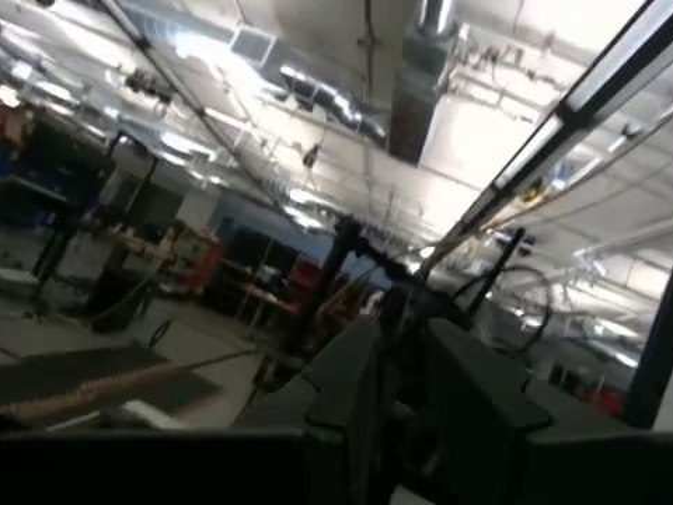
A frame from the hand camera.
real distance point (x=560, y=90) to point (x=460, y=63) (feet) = 1.8
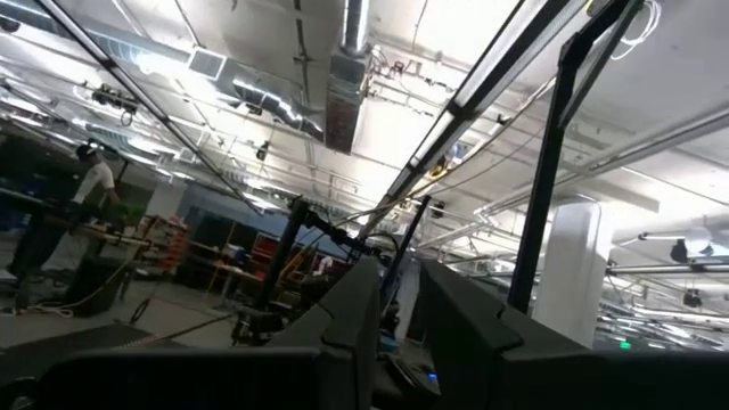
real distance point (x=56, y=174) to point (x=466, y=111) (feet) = 12.1
